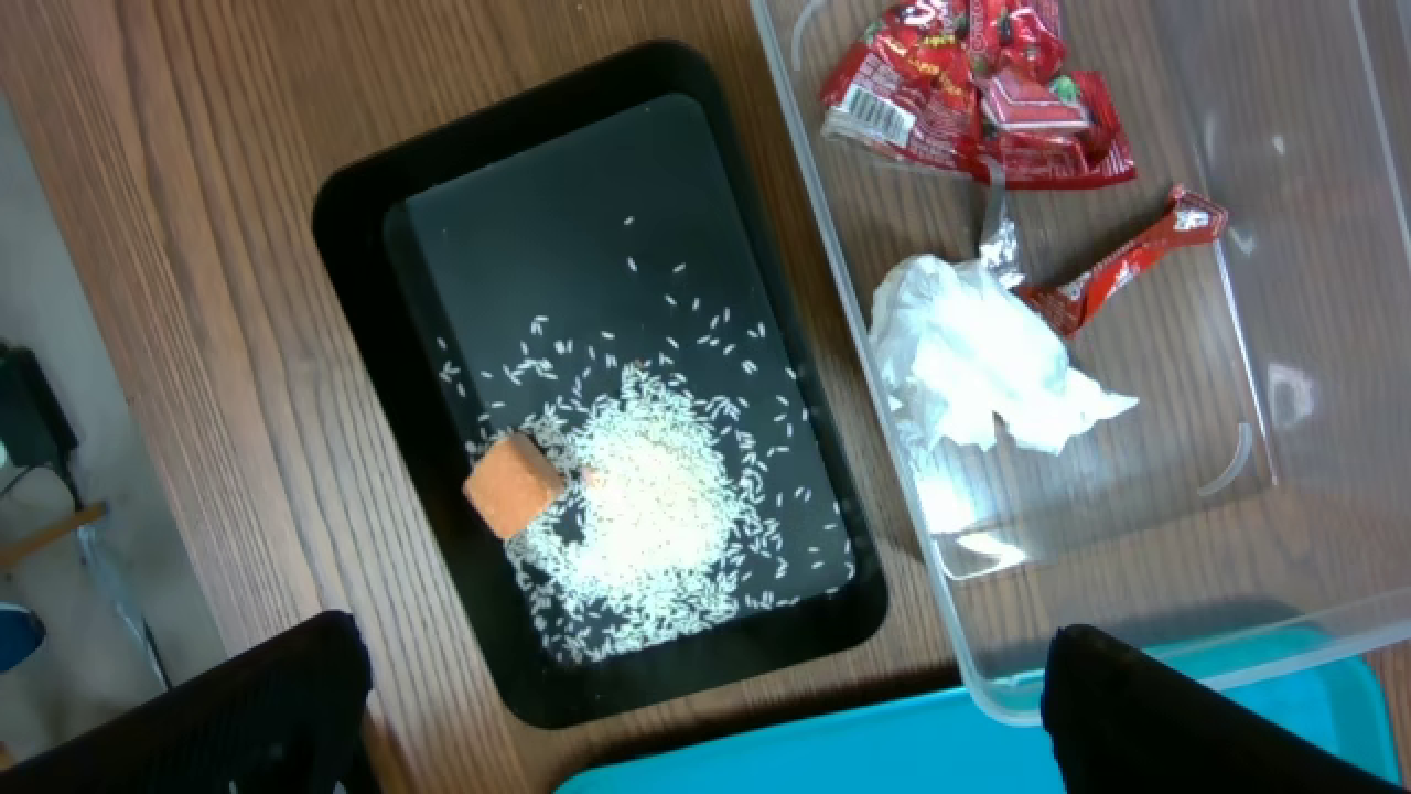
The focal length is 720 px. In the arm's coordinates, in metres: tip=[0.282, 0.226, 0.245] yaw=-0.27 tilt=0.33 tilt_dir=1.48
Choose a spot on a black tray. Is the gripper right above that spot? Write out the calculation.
Black tray: pixel (468, 245)
Going straight down, the gripper lands at: (737, 403)
Offset right in the image: about -0.128 m
Offset up in the image: about 0.073 m
Image right, in the arm's axes = (cos(yaw), sin(yaw)) = (cos(-0.27), sin(-0.27)) = (0.964, -0.267)
Image up, in the arm's axes = (-sin(yaw), cos(yaw)) = (0.267, 0.964)
Move = offset right * image right + offset up * image up = -0.128 * (0.964, -0.267) + 0.073 * (0.267, 0.964) = (-0.104, 0.105) m
New position = tip + move = (0.282, 0.226) + (-0.104, 0.105) = (0.178, 0.331) m
Length of the move = sqrt((-0.104)^2 + 0.105^2) = 0.148 m
Lined up (within 0.02 m)? 0.148 >= 0.02, so no
